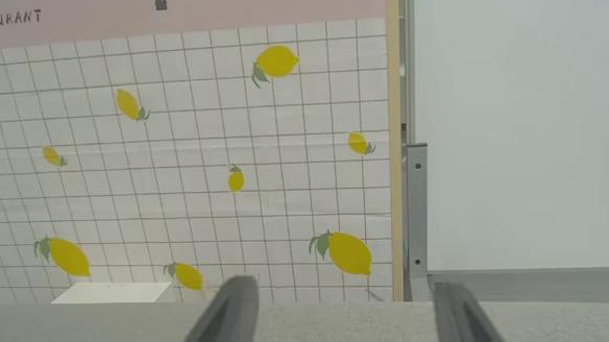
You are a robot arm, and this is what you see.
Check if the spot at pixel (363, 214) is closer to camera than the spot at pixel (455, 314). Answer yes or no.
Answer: no
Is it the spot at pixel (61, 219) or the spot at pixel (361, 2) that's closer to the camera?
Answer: the spot at pixel (361, 2)
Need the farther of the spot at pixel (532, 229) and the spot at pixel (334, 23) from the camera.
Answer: the spot at pixel (532, 229)
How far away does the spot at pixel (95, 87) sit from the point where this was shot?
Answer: 98.9 cm
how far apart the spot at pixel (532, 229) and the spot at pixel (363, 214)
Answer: 37.9 cm
